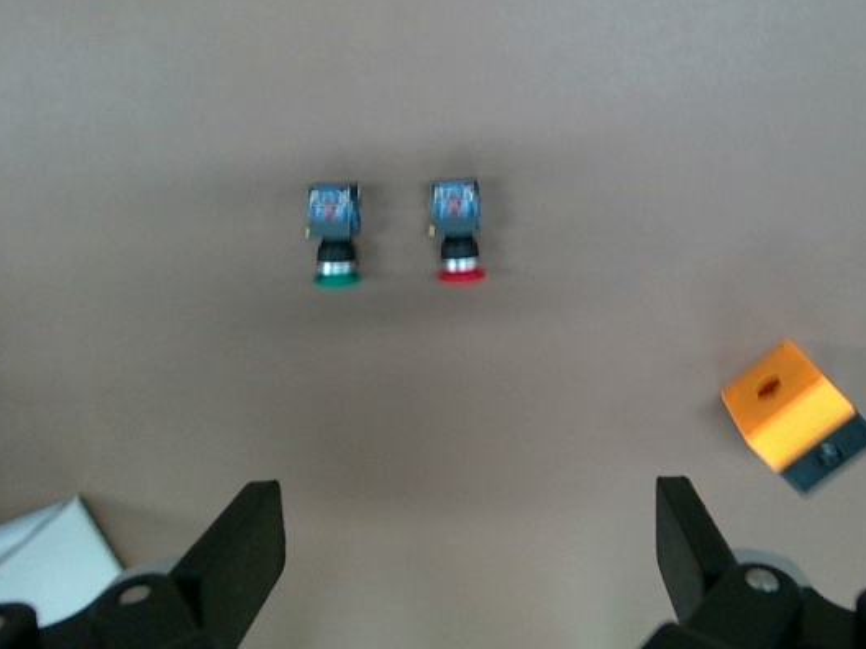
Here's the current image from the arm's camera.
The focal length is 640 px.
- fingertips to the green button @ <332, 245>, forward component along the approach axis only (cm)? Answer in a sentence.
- The fingertips would draw level with the green button @ <332, 245> after a forward move of 33.2 cm.
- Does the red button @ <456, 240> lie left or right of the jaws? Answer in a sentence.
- Relative to the end effector, the red button @ <456, 240> falls on the left.
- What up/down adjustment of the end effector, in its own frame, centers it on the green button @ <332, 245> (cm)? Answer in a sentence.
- The up/down move of the end effector in its own frame that lines it up with the green button @ <332, 245> is 3.2 cm up.
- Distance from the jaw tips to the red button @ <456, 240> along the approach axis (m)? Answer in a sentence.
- Depth-wise, along the approach, the red button @ <456, 240> lies in front of the fingers by 0.325 m.
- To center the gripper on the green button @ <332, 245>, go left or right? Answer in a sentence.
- The green button @ <332, 245> lies to the gripper's left.
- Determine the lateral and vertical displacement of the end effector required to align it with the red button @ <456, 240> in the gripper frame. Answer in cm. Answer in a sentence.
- The alignment correction needed for the red button @ <456, 240> in the gripper frame is 2.8 cm left and 3.6 cm up.
